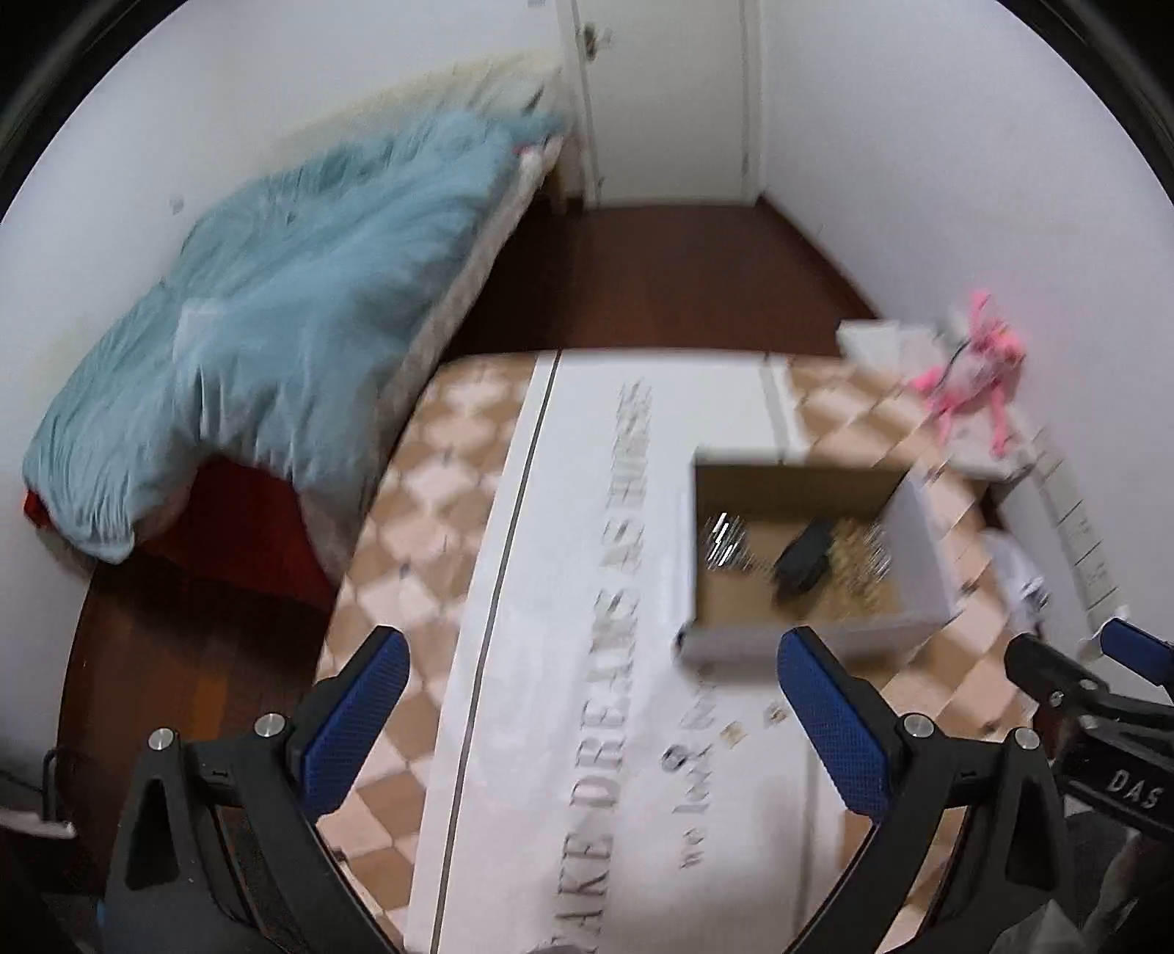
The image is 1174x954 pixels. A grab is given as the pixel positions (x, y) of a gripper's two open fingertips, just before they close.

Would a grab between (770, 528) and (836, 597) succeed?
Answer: Yes

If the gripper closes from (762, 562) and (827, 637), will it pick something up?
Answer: No

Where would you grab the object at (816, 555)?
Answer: [[773, 545], [823, 586]]

